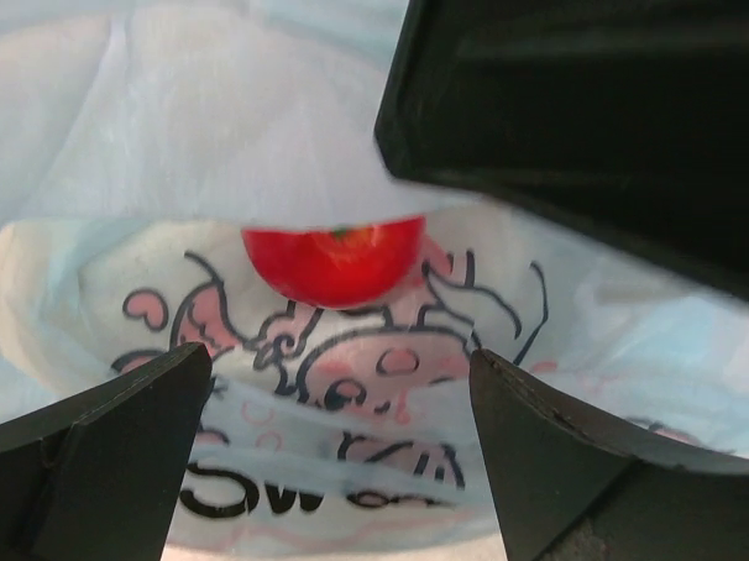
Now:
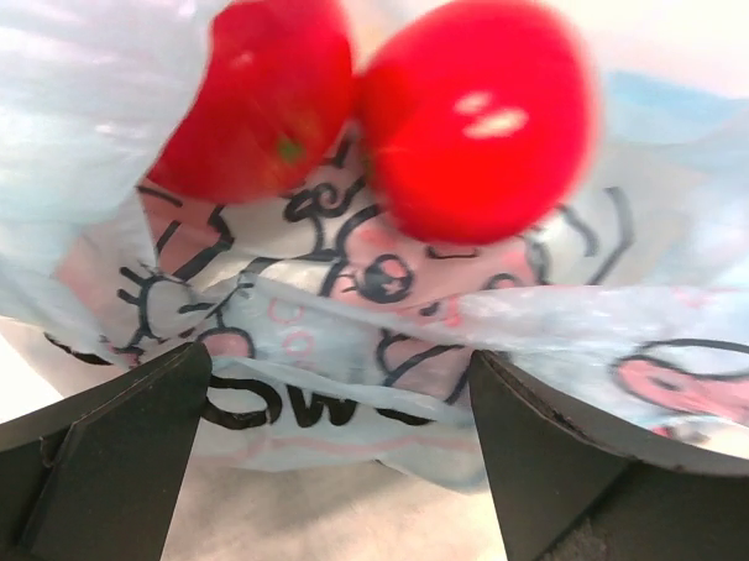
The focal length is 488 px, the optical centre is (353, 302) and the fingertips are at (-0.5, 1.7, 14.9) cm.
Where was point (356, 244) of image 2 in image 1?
[314, 375]
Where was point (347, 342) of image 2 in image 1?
[313, 443]
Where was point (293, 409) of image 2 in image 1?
[268, 498]
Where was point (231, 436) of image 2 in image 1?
[215, 526]
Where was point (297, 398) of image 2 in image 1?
[271, 489]
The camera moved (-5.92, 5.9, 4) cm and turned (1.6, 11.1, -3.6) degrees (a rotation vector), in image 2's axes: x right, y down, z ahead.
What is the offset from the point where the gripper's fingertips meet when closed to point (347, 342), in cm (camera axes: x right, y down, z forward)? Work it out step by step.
In image 1: (313, 443)
Lens distortion: small
Corrected for the turn = (313, 443) rotated by (-1.6, -11.1, 3.6) degrees = (204, 458)
Shift in x = 204 - 347 = -143 px
Pixels from centre = 204 - 353 = -149 px
Depth = (focal length * move right - pixels from centre * move ahead) / shift = (488 * (-5.92) - (-149) * 4) / (-143) = (-2888.96 - (-596)) / (-143) = -2292.96 / (-143) = 16.0 cm
Right of the camera = (x - centre x) * depth / focal length = (347 - 353) * 16.0 / 488 = -0.2 cm
Down from the camera = (y - centre y) * depth / focal length = (342 - 302) * 16.0 / 488 = 1.3 cm
Offset = (right, down, depth) - fingertips = (-0.2, 1.3, 16.0) - (-0.5, 1.7, 14.9) = (0.3, -0.4, 1.1) cm
Would closing now pinch that exact spot? maybe
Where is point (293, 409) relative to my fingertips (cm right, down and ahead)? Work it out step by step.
In image 1: (268, 498)
Lens distortion: small
Corrected for the turn = (268, 498) rotated by (-1.6, -11.1, 3.6) degrees = (150, 517)
Shift in x = 150 - 293 = -143 px
Pixels from centre = 150 - 353 = -203 px
Depth = (focal length * move right - pixels from centre * move ahead) / shift = (488 * (-5.92) - (-203) * 4) / (-143) = (-2888.96 - (-812)) / (-143) = -2076.96 / (-143) = 14.5 cm
Right of the camera = (x - centre x) * depth / focal length = (293 - 353) * 14.5 / 488 = -1.8 cm
Down from the camera = (y - centre y) * depth / focal length = (409 - 302) * 14.5 / 488 = 3.2 cm
Offset = (right, down, depth) - fingertips = (-1.8, 3.2, 14.5) - (-0.5, 1.7, 14.9) = (-1.3, 1.5, -0.4) cm
Would closing now pinch that exact spot? yes
